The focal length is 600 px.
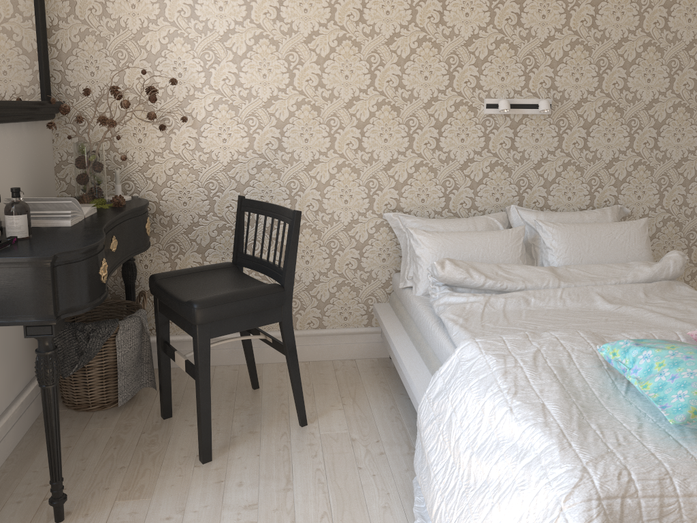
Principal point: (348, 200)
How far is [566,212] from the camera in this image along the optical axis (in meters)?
2.87

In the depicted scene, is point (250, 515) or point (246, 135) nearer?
point (250, 515)

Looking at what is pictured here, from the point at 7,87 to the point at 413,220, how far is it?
68.2 inches

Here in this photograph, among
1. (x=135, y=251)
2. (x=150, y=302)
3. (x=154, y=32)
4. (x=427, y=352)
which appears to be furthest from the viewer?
(x=150, y=302)

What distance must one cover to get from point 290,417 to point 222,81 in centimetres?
146

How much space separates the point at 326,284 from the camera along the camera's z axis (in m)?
2.89

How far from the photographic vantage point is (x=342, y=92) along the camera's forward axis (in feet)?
9.04

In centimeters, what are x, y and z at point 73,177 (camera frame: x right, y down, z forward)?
(-122, -10, 267)

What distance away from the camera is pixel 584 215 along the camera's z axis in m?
2.85

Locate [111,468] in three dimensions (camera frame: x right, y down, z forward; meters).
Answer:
(-0.81, 0.92, 2.06)

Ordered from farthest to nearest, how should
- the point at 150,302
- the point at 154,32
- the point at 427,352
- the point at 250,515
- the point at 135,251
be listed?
1. the point at 150,302
2. the point at 154,32
3. the point at 135,251
4. the point at 427,352
5. the point at 250,515

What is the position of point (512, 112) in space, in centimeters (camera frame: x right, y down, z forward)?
(78, -42, 284)

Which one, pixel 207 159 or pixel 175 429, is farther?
pixel 207 159

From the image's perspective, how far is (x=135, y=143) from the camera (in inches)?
105

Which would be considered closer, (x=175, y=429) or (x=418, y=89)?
(x=175, y=429)

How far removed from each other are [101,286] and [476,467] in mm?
1202

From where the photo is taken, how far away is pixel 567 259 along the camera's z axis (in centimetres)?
264

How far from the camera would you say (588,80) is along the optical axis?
289 centimetres

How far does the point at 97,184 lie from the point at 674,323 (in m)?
2.23

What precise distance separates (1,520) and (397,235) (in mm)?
1828

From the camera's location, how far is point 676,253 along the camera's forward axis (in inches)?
99.3

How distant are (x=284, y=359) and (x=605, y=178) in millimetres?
1814

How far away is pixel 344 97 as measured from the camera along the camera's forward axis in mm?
2760
